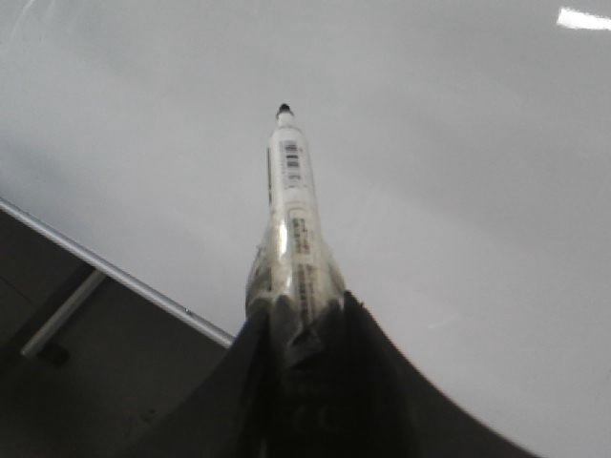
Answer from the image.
Q1. The whiteboard at (458, 142) — depth?
(A) 32.2 centimetres
(B) 62.7 centimetres
A1. A

Q2. quick check: pixel (188, 414) or pixel (147, 183) closer to cam?
(A) pixel (188, 414)
(B) pixel (147, 183)
A2. A

Q3. Give the 3D distance separating pixel (188, 414) and the whiteboard at (458, 142).
(A) 44.3 centimetres
(B) 29.1 centimetres
A3. B

Q4. How far does pixel (243, 167) lie from the point of view of this shot?
(A) 81.9 centimetres
(B) 41.7 centimetres
(C) 21.2 centimetres
(D) 161.0 centimetres
A4. B

Q5. I need the actual distance from pixel (147, 183) to pixel (226, 409), not the on-screen one.
(A) 21.4 centimetres
(B) 43.9 centimetres
A5. B

Q6. More than 200 centimetres between the camera and pixel (136, 336)?
(A) Yes
(B) No
A6. B

